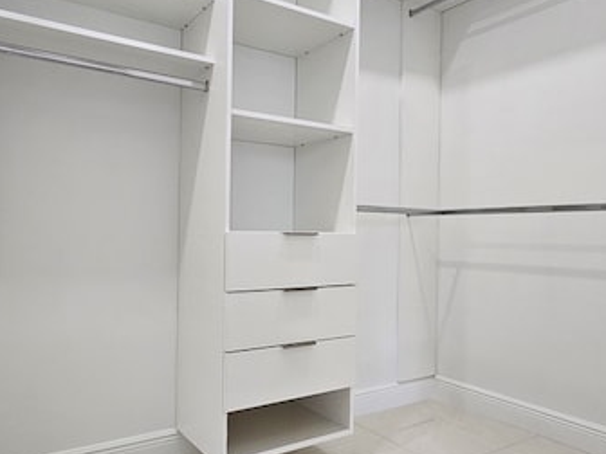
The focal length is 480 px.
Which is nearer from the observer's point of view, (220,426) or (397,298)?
(220,426)

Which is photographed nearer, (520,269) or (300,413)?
(300,413)

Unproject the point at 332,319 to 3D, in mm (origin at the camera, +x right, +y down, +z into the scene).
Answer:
(94, 338, 1754)

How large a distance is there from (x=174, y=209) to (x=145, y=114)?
37 centimetres

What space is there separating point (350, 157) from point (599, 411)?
1.46 meters

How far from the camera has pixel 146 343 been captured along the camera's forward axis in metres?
1.76

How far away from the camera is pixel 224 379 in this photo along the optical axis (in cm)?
150

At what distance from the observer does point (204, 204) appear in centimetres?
162

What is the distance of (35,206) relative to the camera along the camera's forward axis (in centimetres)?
152

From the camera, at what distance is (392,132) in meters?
2.49

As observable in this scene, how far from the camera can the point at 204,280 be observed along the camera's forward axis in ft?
5.32

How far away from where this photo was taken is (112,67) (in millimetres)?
1491

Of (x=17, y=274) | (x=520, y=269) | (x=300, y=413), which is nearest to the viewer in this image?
(x=17, y=274)

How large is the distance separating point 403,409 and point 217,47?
1929 mm

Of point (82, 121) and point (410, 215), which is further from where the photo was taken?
point (410, 215)

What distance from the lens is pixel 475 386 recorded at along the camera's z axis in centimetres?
250

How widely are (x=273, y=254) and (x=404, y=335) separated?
4.02 feet

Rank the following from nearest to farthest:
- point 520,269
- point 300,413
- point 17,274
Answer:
point 17,274 < point 300,413 < point 520,269

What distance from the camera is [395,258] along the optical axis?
2512 mm

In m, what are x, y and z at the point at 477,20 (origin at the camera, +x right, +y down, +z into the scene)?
(0.85, -1.04, 2.55)

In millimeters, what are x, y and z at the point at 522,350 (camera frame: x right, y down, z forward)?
(990, 574, 2334)

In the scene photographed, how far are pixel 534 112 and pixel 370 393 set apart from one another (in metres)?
1.51

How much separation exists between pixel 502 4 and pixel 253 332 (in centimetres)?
201
